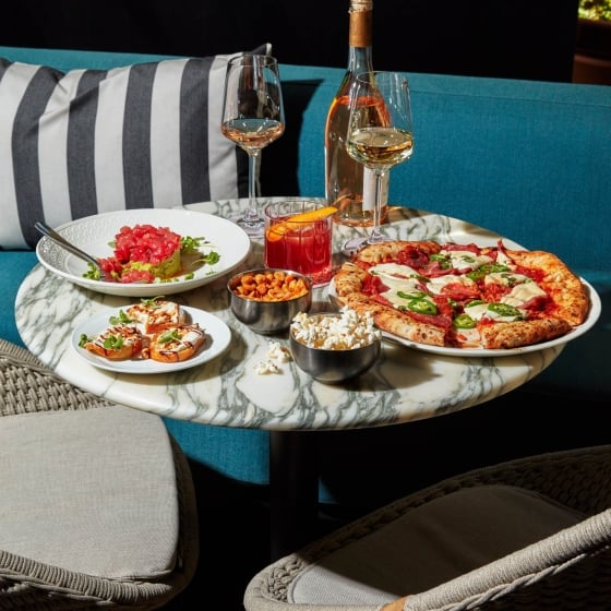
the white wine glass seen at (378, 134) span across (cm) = 8.6
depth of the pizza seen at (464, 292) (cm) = 187.5
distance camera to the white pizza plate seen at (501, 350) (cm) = 173.9
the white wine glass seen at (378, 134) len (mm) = 235
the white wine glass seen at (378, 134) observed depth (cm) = 198.4
